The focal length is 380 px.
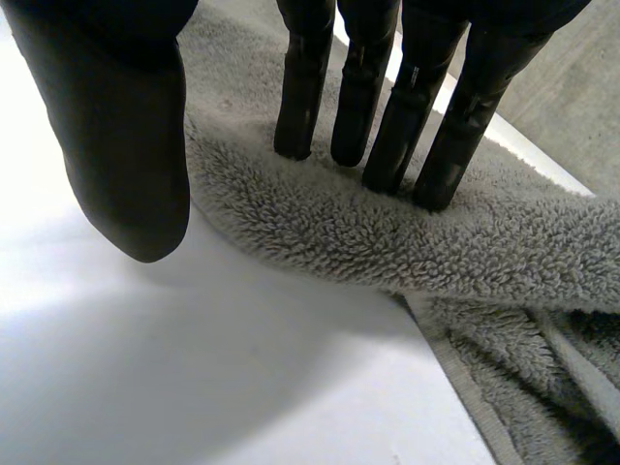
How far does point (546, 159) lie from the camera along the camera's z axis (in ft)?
2.002

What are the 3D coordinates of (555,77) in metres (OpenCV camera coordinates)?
(0.399, -0.242, 0.605)

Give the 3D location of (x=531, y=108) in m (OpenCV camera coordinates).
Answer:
(0.377, -0.203, 0.634)

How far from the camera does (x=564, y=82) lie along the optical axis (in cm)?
59.7

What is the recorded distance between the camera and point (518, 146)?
0.594 m

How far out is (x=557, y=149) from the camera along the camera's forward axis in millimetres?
614

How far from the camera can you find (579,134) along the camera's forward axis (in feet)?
1.940

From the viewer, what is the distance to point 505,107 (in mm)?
662

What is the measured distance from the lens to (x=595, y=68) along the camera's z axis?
568 mm

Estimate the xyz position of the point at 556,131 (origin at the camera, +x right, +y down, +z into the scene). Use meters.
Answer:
(0.405, -0.159, 0.613)

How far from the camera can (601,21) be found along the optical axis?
558mm

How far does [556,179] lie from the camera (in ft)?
1.865
